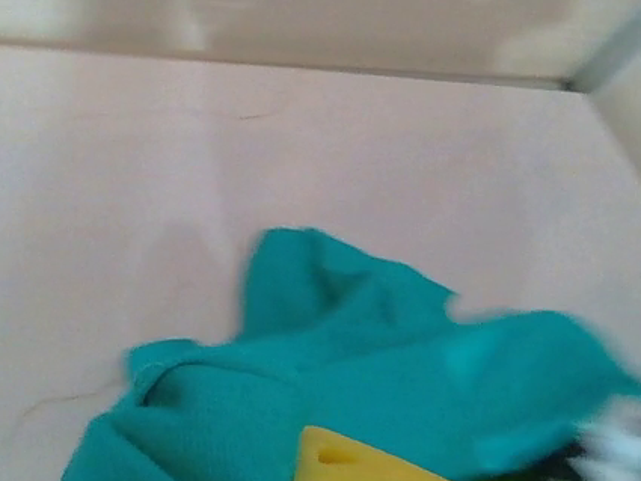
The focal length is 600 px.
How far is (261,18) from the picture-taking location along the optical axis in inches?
21.16

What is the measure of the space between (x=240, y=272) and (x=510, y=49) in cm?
47.6

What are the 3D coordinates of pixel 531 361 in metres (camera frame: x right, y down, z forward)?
(0.082, 0.047, 0.238)

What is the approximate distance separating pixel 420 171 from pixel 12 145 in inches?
14.05

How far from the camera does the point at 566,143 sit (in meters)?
0.71

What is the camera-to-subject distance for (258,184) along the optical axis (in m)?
0.48

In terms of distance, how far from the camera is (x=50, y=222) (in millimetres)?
389

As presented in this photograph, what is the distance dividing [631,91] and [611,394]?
2.203ft

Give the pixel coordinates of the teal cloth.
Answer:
[398,374]

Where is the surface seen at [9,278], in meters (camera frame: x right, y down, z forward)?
(-0.195, 0.024, 0.358)

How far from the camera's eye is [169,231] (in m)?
0.42

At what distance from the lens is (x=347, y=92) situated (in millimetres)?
593

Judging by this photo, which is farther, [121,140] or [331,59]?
[331,59]

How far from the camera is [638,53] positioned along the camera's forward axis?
2.525 feet

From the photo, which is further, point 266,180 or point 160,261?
point 266,180

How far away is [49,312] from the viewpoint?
358 mm

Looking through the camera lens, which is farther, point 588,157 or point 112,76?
point 588,157

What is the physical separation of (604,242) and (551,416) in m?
0.47
